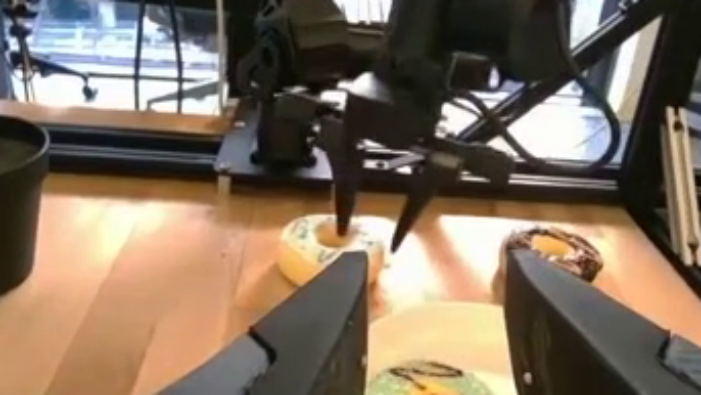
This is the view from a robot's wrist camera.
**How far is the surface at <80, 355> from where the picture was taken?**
42 centimetres

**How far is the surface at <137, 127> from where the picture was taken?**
71 centimetres

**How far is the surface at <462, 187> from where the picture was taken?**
66 centimetres

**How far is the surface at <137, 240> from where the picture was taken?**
54 centimetres

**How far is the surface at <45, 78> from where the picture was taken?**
272 centimetres

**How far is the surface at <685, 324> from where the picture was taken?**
51 centimetres

